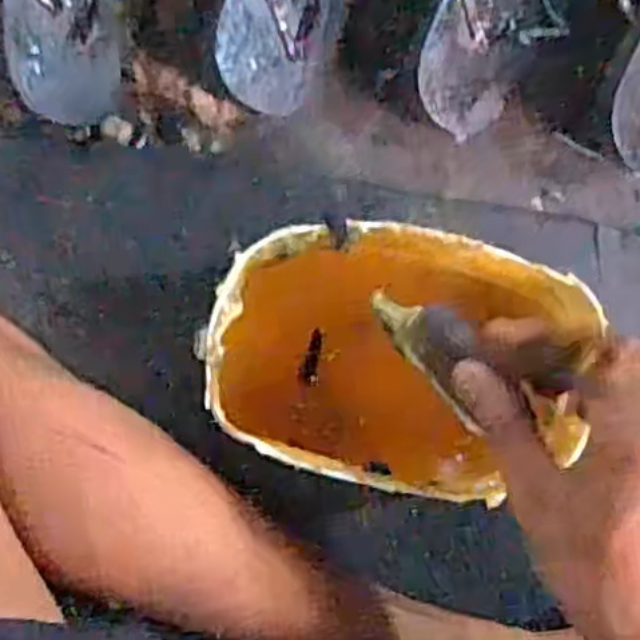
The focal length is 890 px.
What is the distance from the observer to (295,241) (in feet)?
1.408

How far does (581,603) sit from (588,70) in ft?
1.136

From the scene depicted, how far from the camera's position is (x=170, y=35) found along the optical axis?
20.85 inches

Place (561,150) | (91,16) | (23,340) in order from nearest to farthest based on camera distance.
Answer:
(23,340) < (91,16) < (561,150)

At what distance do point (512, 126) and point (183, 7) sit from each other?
0.210m

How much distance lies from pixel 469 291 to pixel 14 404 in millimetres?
225

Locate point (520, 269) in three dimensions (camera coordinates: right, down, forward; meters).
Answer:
(0.099, -0.024, 0.444)

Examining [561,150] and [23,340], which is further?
[561,150]

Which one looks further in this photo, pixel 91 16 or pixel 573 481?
pixel 91 16

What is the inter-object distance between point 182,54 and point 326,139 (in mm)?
98

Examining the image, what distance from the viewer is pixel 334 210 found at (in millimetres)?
548

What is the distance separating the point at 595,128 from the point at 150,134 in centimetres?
27.0

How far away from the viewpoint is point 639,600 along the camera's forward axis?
0.331m

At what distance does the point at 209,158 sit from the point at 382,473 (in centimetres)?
22.0

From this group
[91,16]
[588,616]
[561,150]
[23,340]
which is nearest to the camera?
[588,616]

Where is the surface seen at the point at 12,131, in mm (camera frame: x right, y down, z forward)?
(-175, -106, 515)

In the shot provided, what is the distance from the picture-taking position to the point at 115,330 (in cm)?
51.7

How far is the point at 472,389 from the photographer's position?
1.262 feet

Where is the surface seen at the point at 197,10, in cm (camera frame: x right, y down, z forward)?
(-7.1, -17.9, 53.0)

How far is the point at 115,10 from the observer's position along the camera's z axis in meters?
0.518

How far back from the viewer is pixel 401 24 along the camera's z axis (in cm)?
54.9

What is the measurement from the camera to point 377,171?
1.800ft

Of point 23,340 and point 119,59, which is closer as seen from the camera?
point 23,340
